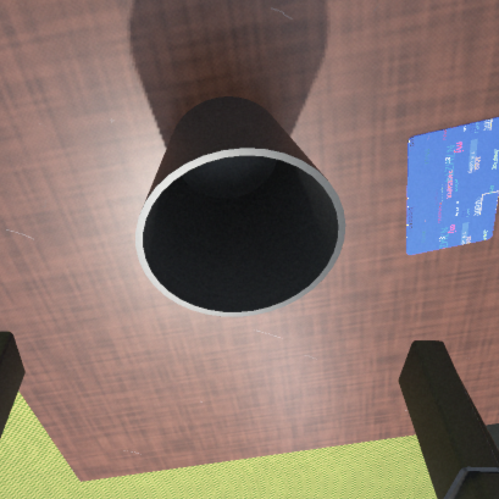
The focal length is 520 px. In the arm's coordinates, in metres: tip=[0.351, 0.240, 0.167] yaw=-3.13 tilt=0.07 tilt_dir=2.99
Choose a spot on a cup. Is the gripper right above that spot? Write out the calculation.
Cup: at (237, 214)
Where the gripper would land: (198, 162)
Offset right in the image ≈ 0.024 m
Offset up in the image ≈ -0.066 m
Image right, in the arm's axes = (cos(yaw), sin(yaw)) = (cos(-3.13), sin(-3.13)) = (-1.000, -0.012)
Image up, in the arm's axes = (-sin(yaw), cos(yaw)) = (0.012, -1.000)
Move = offset right × image right + offset up × image up = 0.024 × (-1.000, -0.012) + (-0.066) × (0.012, -1.000) = (-0.025, 0.066) m
Goal = tip + move = (0.351, 0.240) + (-0.025, 0.066) = (0.326, 0.306) m
Distance to move = √((-0.025)² + 0.066²) = 0.071 m
Lined up (within 0.02 m)? 0.071 ≥ 0.02, so no
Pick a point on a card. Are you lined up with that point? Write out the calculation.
Card: at (454, 184)
Where the gripper would land: (198, 162)
Offset right in the image ≈ 0.153 m
Offset up in the image ≈ -0.060 m
Image right, in the arm's axes = (cos(yaw), sin(yaw)) = (cos(-3.13), sin(-3.13)) = (-1.000, -0.012)
Image up, in the arm's axes = (-sin(yaw), cos(yaw)) = (0.012, -1.000)
Move = offset right × image right + offset up × image up = 0.153 × (-1.000, -0.012) + (-0.060) × (0.012, -1.000) = (-0.154, 0.058) m
Goal = tip + move = (0.351, 0.240) + (-0.154, 0.058) = (0.197, 0.298) m
Distance to move = √((-0.154)² + 0.058²) = 0.165 m
Lined up (within 0.02 m)? 0.165 ≥ 0.02, so no
